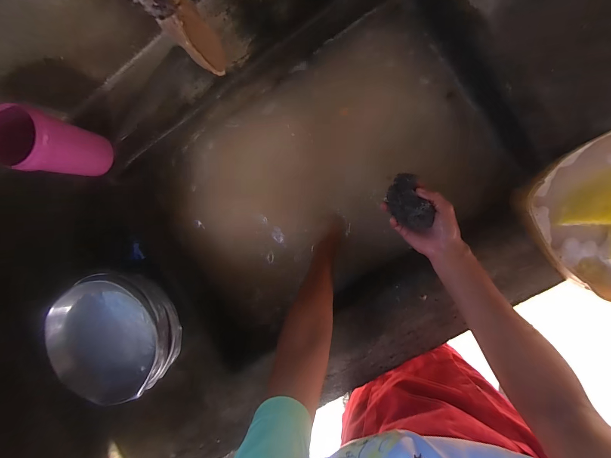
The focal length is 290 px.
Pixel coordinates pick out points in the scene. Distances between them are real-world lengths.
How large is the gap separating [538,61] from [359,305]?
463 millimetres

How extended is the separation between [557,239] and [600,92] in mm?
232

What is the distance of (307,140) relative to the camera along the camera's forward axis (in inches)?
24.17

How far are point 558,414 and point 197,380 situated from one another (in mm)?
540

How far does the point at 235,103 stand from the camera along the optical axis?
538mm

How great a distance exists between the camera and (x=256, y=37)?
0.49 meters

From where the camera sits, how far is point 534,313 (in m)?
1.52

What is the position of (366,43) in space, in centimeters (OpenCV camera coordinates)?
(11.5, -34.6, 54.4)

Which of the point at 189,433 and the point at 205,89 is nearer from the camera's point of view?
the point at 205,89

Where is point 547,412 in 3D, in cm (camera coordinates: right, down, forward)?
(26.1, 19.7, 31.4)

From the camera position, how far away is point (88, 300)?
1.636 feet

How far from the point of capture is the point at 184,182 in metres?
0.61

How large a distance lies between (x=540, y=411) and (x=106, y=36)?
77.0 centimetres

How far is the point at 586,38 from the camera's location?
0.42 metres

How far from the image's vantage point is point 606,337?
1.34 metres

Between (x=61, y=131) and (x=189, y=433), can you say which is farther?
(x=189, y=433)

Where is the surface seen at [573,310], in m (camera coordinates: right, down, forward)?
(1.316, 0.401, 1.431)

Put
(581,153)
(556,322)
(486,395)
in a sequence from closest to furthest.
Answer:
(581,153), (486,395), (556,322)

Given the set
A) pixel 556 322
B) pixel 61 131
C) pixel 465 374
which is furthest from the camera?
pixel 556 322

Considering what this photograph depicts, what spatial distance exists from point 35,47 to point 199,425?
2.202 feet

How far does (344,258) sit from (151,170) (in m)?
0.43

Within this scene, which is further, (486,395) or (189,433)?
(189,433)

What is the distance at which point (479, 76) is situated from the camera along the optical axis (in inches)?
18.44
